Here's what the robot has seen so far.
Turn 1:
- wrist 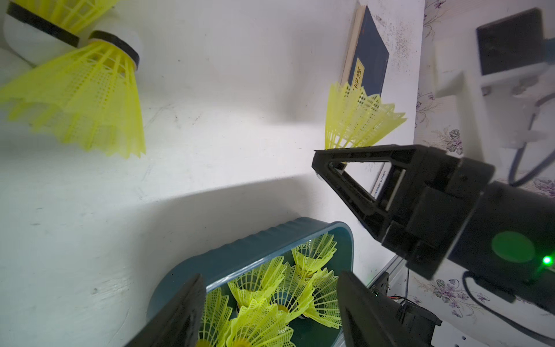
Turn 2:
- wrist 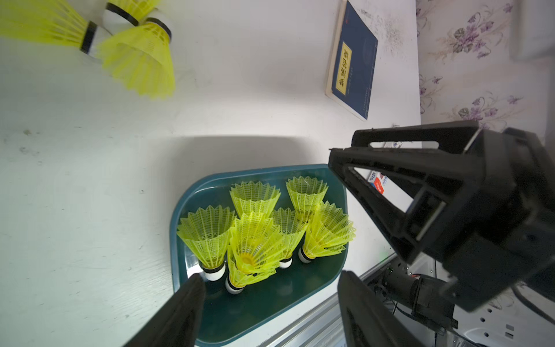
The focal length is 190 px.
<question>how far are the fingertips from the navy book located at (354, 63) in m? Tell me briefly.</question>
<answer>roughly 0.429 m</answer>
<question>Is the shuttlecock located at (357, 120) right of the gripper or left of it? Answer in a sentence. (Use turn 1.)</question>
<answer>That's right.</answer>
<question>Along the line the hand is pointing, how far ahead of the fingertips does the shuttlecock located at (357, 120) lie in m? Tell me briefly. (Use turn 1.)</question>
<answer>Close to 0.106 m.</answer>
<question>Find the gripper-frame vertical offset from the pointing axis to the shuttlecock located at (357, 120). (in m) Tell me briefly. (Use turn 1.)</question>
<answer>A correction of 0.049 m up.</answer>
